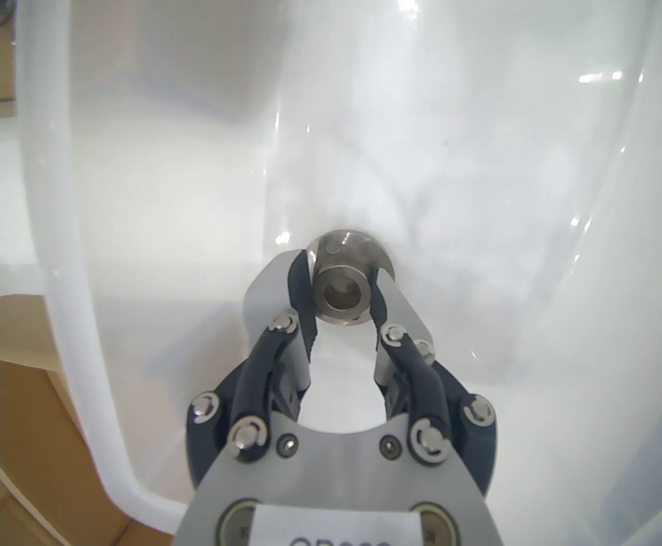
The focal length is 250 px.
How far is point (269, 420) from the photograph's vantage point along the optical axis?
0.064 meters

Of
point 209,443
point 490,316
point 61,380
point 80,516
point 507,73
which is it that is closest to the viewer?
point 209,443

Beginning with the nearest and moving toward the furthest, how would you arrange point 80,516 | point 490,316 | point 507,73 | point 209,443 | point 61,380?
point 209,443
point 507,73
point 490,316
point 61,380
point 80,516

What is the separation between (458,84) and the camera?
0.345 feet

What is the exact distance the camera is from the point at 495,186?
0.388 feet

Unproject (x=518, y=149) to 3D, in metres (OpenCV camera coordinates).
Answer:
(0.090, -0.059, 0.111)

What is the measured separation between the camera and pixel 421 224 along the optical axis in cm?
12.7

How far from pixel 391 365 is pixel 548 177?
0.120m

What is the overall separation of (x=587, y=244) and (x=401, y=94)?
12.4cm

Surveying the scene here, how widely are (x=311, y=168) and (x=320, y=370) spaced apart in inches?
4.92

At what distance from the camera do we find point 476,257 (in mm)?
131

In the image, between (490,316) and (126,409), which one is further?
(490,316)

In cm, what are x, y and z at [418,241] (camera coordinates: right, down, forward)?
(4.8, -1.8, 13.1)

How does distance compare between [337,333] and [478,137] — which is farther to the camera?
[337,333]

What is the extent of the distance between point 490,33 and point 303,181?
0.104 metres

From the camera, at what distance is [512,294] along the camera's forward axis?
0.446 feet

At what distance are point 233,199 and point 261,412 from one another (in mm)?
96

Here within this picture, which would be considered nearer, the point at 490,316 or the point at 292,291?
the point at 292,291

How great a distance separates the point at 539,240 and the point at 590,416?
0.150m

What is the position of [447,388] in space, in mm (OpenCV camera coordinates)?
(39, 37, 78)

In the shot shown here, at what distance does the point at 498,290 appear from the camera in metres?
0.136

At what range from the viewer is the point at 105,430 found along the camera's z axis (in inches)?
2.59

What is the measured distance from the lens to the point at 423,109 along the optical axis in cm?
11.0
